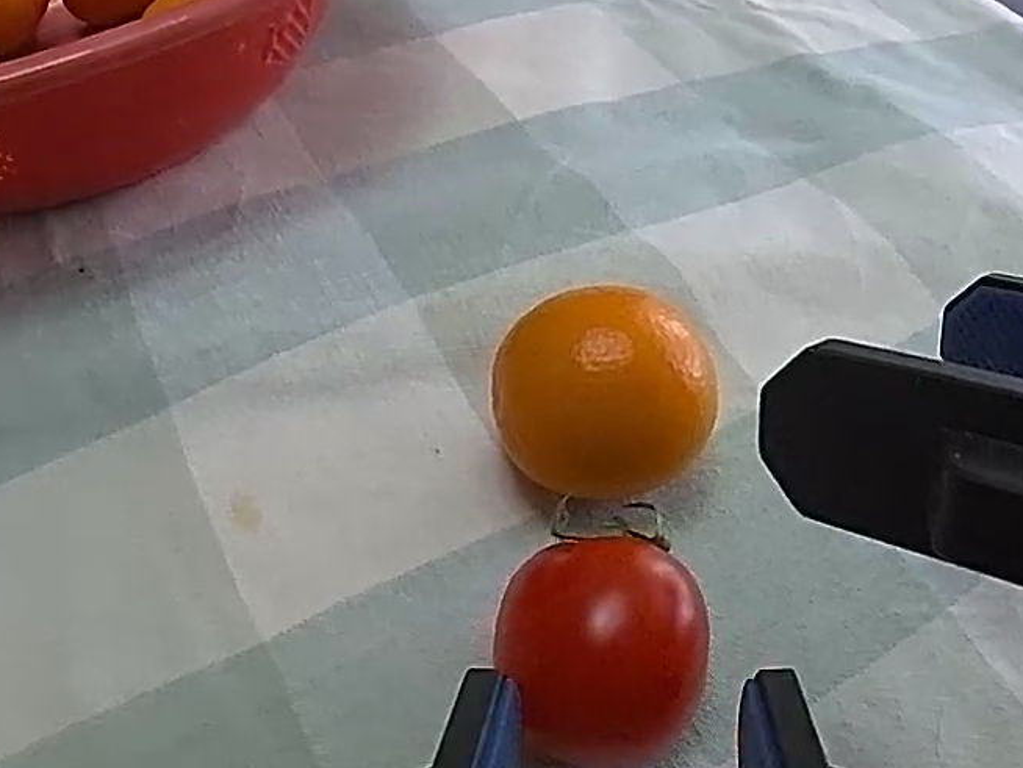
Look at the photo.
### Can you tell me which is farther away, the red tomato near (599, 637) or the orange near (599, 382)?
the orange

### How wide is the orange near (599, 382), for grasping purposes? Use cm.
3.7 centimeters

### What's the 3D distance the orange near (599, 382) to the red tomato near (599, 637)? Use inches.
1.7 inches

